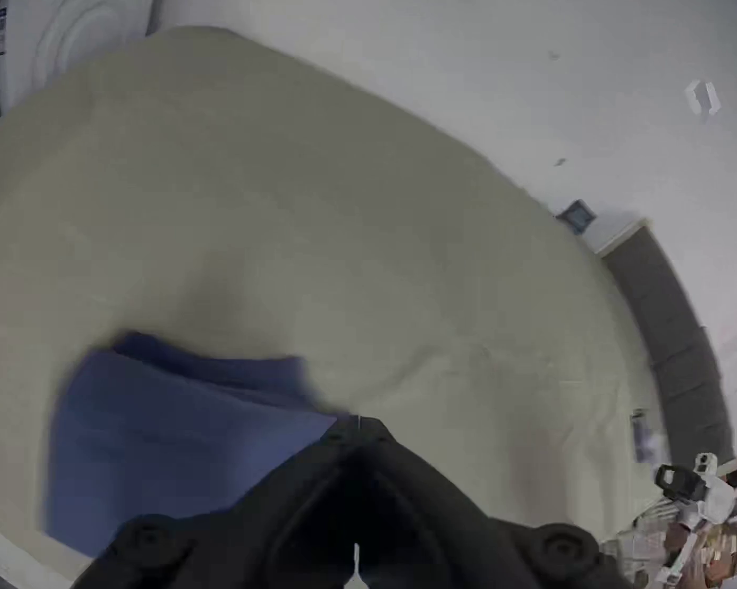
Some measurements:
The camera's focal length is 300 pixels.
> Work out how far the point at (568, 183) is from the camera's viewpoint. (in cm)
101.0 cm
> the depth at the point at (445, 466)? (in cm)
28.4 cm
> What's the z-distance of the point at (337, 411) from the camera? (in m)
0.264 m
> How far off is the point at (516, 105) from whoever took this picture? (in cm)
81.2 cm
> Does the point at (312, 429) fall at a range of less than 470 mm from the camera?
yep
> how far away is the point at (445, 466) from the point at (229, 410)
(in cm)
22.8 cm
